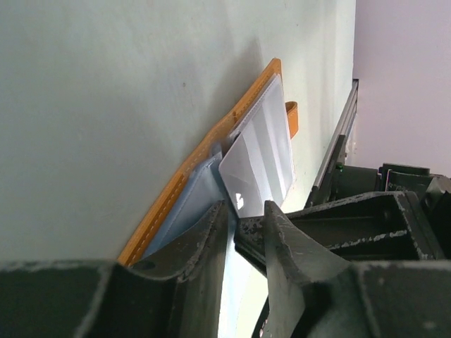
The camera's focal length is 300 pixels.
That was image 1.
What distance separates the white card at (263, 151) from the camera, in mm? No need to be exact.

180 millimetres.

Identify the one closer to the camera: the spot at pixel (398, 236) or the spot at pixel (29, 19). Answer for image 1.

The spot at pixel (29, 19).

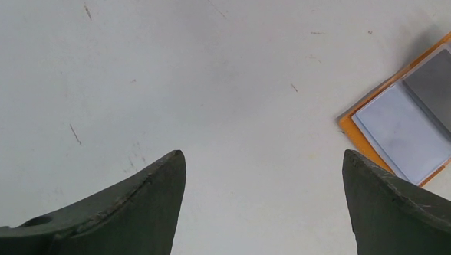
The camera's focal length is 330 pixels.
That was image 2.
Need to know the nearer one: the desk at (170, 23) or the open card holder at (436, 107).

The open card holder.

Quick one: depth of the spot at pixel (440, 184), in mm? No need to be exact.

312 millimetres.

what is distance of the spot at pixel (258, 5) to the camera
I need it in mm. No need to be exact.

364 millimetres.

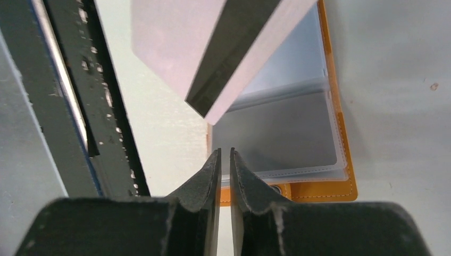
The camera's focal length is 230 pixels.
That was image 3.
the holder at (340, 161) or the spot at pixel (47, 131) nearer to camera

The holder at (340, 161).

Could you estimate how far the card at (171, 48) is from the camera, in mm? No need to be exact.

89 millimetres.

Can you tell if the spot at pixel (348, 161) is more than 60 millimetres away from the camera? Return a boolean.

True

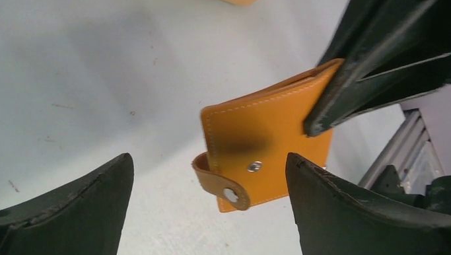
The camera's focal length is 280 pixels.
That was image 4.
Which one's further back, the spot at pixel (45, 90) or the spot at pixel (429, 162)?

The spot at pixel (429, 162).

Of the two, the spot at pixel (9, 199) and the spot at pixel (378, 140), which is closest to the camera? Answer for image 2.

The spot at pixel (378, 140).

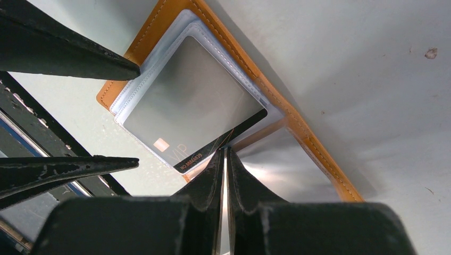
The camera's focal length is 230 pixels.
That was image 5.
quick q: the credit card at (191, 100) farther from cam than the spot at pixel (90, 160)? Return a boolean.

True

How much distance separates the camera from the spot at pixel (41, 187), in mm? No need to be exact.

107 millimetres.

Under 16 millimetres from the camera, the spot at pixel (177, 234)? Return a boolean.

False

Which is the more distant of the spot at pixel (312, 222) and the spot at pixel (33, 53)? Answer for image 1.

The spot at pixel (312, 222).

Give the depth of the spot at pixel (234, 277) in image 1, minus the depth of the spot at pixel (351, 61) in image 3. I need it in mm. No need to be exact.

34 millimetres.

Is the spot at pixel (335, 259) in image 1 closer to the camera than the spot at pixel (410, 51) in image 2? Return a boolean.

True

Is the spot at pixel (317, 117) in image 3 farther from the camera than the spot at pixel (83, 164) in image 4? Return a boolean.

False

